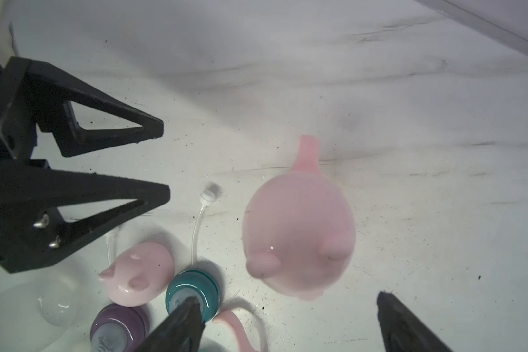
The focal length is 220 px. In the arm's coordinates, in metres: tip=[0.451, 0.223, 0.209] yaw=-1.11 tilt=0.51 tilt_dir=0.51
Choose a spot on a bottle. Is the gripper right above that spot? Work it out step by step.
Bottle: pixel (28, 315)
Where the gripper would land: (293, 231)
Offset right in the image ≈ -0.362 m
Offset up in the image ≈ -0.111 m
Image right, in the arm's axes = (cos(yaw), sin(yaw)) = (cos(-1.11), sin(-1.11)) = (0.445, -0.896)
Image up, in the arm's axes = (-sin(yaw), cos(yaw)) = (0.896, 0.445)
Move = offset right · image right + offset up · image up = -0.362 · (0.445, -0.896) + (-0.111) · (0.896, 0.445) = (-0.261, 0.275) m
Goal = tip + move = (0.451, 0.223) + (-0.261, 0.275) = (0.190, 0.498) m
Length of the move = √((-0.261)² + 0.275²) = 0.379 m
Lined up (within 0.02 m)? 0.379 ≥ 0.02, so no
